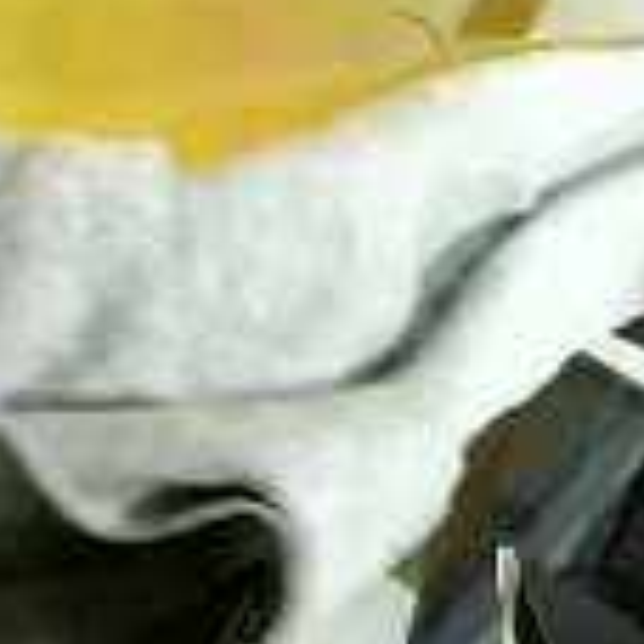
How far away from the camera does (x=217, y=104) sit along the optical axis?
0.286 metres

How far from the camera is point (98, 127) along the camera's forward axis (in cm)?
24.8

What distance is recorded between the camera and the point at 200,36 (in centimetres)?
27.3

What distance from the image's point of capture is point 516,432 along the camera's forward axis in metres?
0.716

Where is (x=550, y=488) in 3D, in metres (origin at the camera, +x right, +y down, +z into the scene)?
(0.149, 0.108, 0.873)

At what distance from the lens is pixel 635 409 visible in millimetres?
1068

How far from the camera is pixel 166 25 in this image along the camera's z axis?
261 millimetres

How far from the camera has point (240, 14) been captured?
11.14 inches

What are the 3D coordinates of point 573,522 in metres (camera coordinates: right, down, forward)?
(0.188, 0.150, 1.005)

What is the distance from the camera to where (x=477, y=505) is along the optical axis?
2.308 ft

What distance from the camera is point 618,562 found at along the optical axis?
183.8 centimetres

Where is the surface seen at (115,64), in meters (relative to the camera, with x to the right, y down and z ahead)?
(-0.037, -0.046, 0.249)
